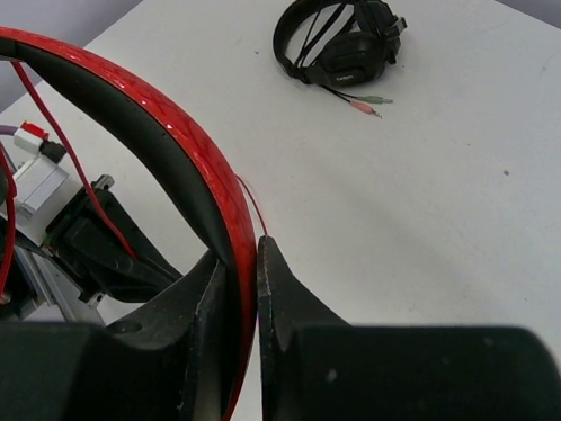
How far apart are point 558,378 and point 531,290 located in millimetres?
494

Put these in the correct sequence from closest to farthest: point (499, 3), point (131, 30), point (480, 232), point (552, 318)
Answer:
point (552, 318), point (480, 232), point (499, 3), point (131, 30)

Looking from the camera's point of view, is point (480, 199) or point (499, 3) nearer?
point (480, 199)

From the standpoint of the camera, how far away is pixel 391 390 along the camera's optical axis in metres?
0.032

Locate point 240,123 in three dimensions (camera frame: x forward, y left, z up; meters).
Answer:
(0.645, 0.059, 0.129)

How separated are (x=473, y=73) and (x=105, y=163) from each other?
548 millimetres

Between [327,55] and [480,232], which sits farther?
[327,55]

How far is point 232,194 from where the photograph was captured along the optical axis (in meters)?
0.117

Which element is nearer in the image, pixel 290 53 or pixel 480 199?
pixel 480 199

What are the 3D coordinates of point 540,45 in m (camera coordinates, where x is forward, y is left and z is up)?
(0.580, -0.342, 0.218)

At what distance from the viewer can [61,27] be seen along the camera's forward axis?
0.798 metres

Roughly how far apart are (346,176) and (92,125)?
1.422 ft

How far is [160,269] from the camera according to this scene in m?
0.372

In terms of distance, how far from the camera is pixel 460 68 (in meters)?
0.595

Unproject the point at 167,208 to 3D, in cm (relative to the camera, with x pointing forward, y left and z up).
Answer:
(61.0, 15.8, 0.3)

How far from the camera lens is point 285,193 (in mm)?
578

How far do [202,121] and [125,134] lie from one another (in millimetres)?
566

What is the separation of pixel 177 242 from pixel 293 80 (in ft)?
0.962

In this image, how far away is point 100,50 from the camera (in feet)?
2.617

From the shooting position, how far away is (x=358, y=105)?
60.6cm

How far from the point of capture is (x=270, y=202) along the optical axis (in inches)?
22.77

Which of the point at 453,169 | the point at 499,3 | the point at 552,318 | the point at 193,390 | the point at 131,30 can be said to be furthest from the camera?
the point at 131,30

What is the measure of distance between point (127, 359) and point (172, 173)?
2.99 inches
